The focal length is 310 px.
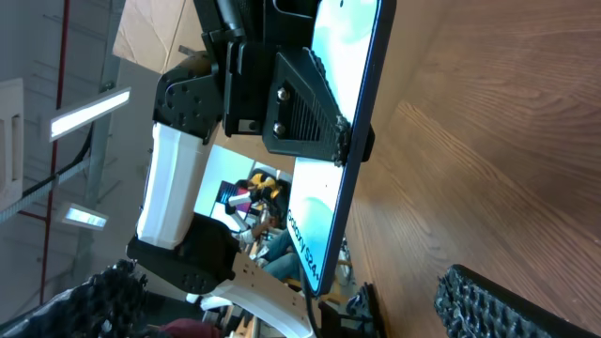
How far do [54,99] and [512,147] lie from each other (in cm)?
384.0

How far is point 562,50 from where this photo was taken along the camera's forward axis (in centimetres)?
43.4

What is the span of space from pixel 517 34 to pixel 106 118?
12.515ft

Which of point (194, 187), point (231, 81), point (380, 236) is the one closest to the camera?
point (231, 81)

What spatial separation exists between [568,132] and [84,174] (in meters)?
4.196

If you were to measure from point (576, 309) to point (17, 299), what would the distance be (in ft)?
15.450

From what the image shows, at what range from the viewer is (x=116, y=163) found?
141.47 inches

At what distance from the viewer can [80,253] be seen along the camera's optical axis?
155.06 inches

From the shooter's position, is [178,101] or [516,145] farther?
[516,145]

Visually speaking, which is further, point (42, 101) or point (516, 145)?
point (42, 101)

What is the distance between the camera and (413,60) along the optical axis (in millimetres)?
894

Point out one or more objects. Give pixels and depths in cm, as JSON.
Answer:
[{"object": "phone", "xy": [362, 123], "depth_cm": 12.8}]

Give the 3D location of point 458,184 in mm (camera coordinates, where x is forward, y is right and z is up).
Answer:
(539, 286, -30)

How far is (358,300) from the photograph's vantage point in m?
0.670

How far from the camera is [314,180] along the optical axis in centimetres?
17.8

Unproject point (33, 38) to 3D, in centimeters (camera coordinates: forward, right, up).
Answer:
(269.6, -236.4, 114.9)

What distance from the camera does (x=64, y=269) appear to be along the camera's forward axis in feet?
12.580

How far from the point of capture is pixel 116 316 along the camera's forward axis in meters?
0.080
